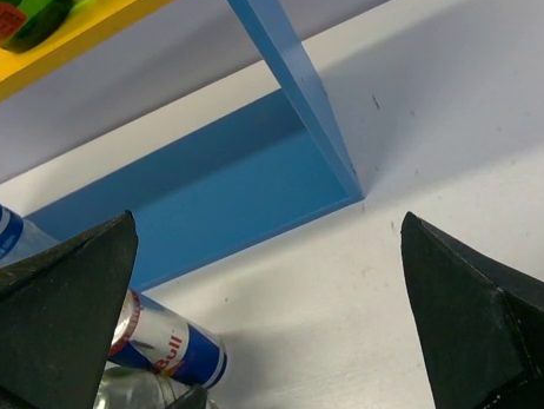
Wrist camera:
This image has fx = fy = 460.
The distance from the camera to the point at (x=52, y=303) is 4.0 inches.
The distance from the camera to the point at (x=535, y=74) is 17.3 inches.
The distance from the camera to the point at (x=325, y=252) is 17.6 inches.
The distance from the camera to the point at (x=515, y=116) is 16.8 inches.
